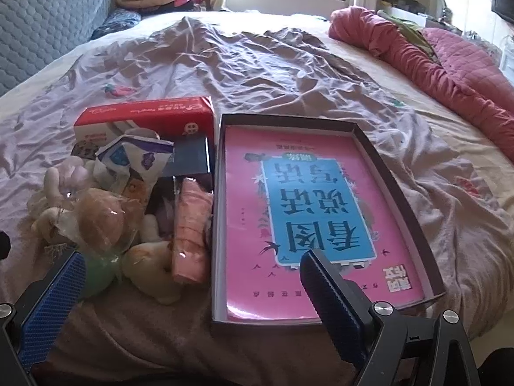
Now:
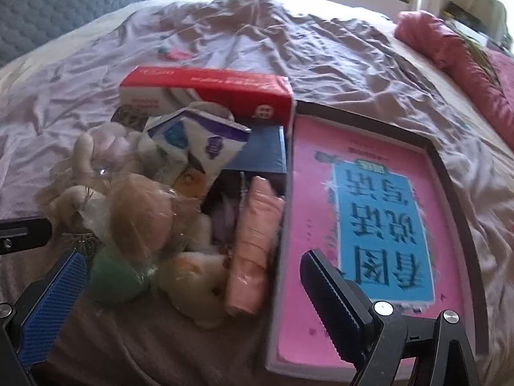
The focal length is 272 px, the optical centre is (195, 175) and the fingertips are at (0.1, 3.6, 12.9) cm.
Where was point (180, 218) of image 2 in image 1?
[131, 217]
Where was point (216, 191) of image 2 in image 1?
[158, 195]
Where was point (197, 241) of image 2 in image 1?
[147, 234]
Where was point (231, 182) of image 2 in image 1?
[168, 186]
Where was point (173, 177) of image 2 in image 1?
[122, 188]
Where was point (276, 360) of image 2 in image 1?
[226, 318]
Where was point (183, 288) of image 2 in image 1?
[141, 271]
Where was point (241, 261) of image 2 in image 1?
[180, 241]
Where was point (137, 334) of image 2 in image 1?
[112, 318]
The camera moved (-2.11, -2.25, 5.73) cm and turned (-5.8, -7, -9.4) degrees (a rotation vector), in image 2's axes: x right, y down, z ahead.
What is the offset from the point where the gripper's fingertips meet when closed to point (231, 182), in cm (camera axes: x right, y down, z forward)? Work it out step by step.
Match in image 1: (168, 186)
Lens distortion: small
With the camera's turn undone = (168, 186) rotated by (5.8, 7, 9.4) degrees = (202, 157)
Parallax in x = 202 - 231 = -29 px
Pixels from centre = 202 - 195 = 7 px
Depth = (focal length · move right - pixels from centre · move ahead) / parallax = (272 · (-2.11) - 7 · 5.73) / (-29) = (-573.92 - 40.11) / (-29) = -614.03 / (-29) = 21.2 cm
Right of the camera = (x - centre x) · depth / focal length = (231 - 195) · 21.2 / 272 = 2.8 cm
Down from the camera = (y - centre y) · depth / focal length = (182 - 175) · 21.2 / 272 = 0.5 cm
Offset = (right, down, depth) - fingertips = (2.8, 0.5, 21.2) - (0.1, 3.6, 12.9) = (2.7, -3.1, 8.3) cm
Between the fingers? no
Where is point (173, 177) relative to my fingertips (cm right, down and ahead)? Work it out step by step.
Match in image 1: (122, 188)
Lens distortion: small
With the camera's turn undone = (122, 188) rotated by (5.8, 7, 9.4) degrees = (158, 151)
Parallax in y = 151 - 177 = -26 px
Pixels from centre = 151 - 175 = -24 px
Depth = (focal length · move down - pixels from centre · move ahead) / parallax = (272 · (-2.25) - (-24) · 5.73) / (-26) = (-612 - (-137.52)) / (-26) = -474.48 / (-26) = 18.2 cm
Right of the camera = (x - centre x) · depth / focal length = (173 - 195) · 18.2 / 272 = -1.5 cm
Down from the camera = (y - centre y) · depth / focal length = (177 - 175) · 18.2 / 272 = 0.1 cm
Offset = (right, down, depth) - fingertips = (-1.5, 0.1, 18.2) - (0.1, 3.6, 12.9) = (-1.6, -3.5, 5.3) cm
Between the fingers? no
